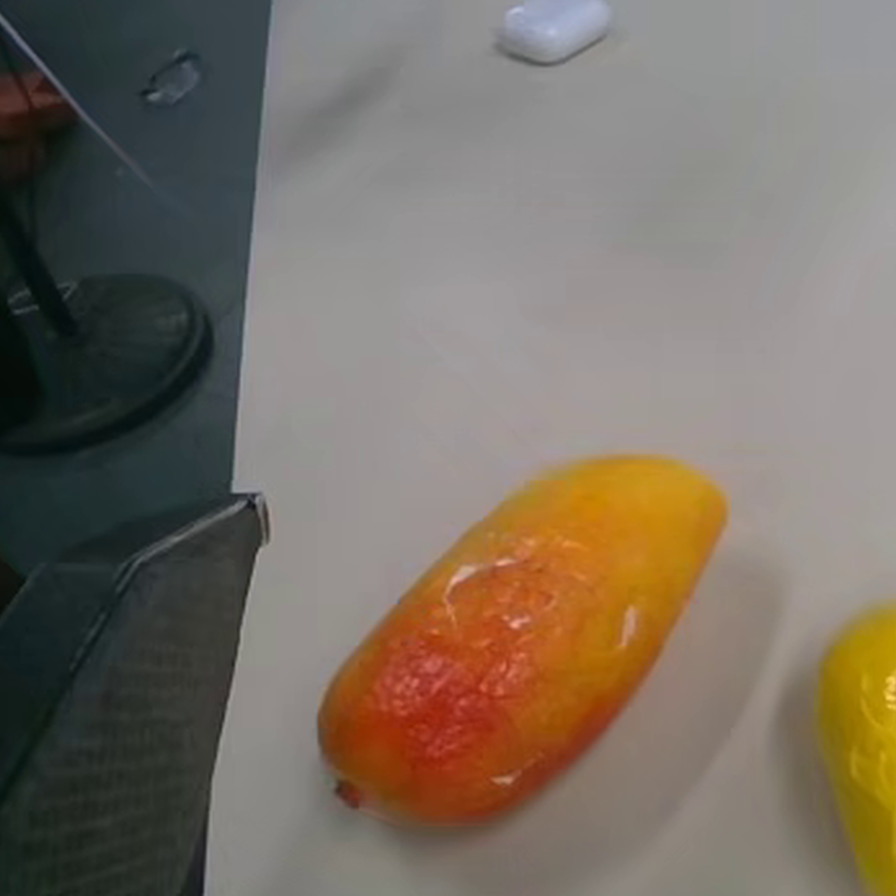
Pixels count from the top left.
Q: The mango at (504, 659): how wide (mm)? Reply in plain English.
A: Roughly 51 millimeters.
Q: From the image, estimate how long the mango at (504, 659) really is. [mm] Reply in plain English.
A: It measures roughly 108 millimeters.
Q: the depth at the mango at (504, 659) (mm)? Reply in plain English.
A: Around 204 millimeters.
